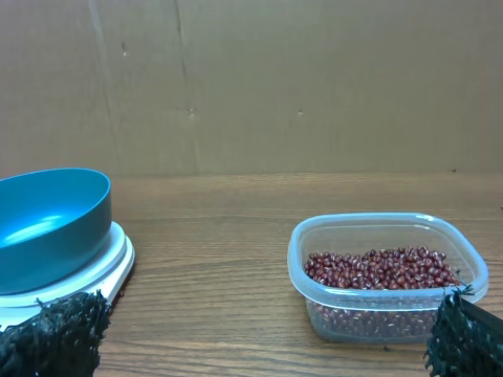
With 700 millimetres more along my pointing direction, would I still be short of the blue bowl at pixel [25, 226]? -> No.
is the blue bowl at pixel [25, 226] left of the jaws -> Yes.
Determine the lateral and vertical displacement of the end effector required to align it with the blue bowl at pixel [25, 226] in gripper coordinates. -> Left: 294 millimetres, down: 137 millimetres.
